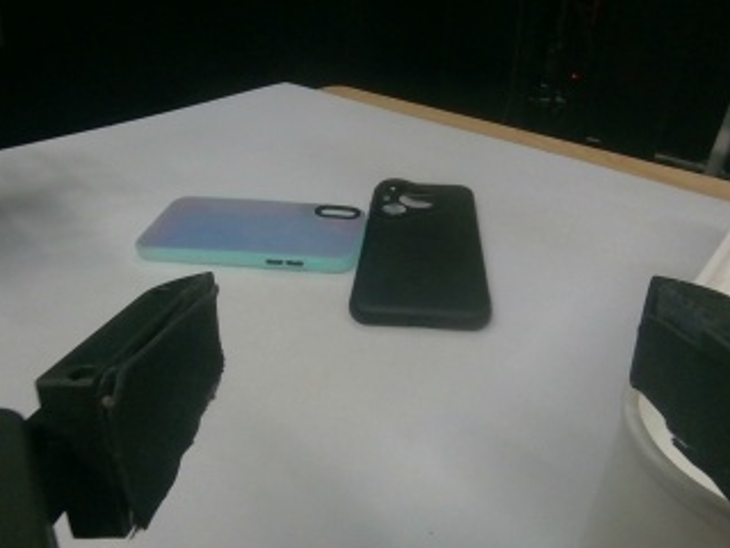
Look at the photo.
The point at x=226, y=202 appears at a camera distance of 38 centimetres.
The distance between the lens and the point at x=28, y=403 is 23 centimetres.
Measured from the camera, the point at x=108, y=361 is 6 centimetres away.
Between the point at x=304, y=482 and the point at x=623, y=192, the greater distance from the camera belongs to the point at x=623, y=192.
